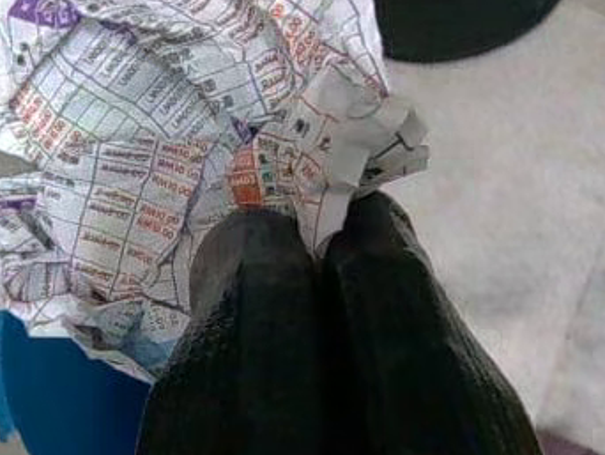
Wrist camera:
In camera coordinates, the crumpled paper at <179, 101> has a depth of 0.11 metres.
The direct distance between the crumpled paper at <179, 101> and the point at <559, 261> works out to 0.59 metres.
Between the point at <160, 229> and the point at <559, 261>, the one closer to the camera is the point at <160, 229>.
Of the point at <39, 411> and the point at <533, 339>, the one with the larger depth is the point at <533, 339>.
Checking the point at <367, 305> against the point at <183, 110>, the one with less depth is the point at <367, 305>.
From the lens, the point at <46, 231> is about 0.12 metres away.
Going straight from the point at <39, 411> to the point at <160, 229> covers 0.37 metres.
